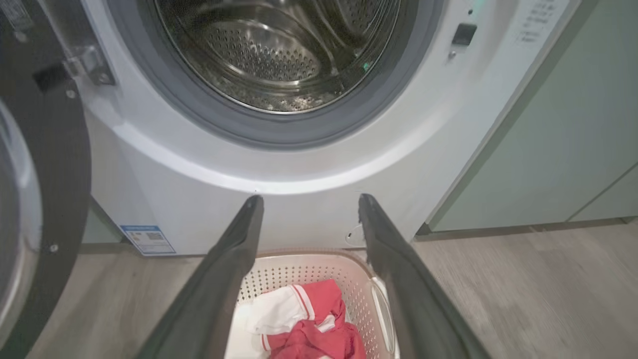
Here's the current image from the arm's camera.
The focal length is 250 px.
- What is the true 3D distance from the spot at pixel (x=110, y=328) to the clothes seen at (x=323, y=309)?
- 412 mm
- If you measured from the camera, would the clothes seen at (x=323, y=309) or the spot at pixel (x=56, y=120) be closer?
- the spot at pixel (x=56, y=120)
- is the camera less than 400 mm away from the spot at pixel (x=536, y=256)
- no
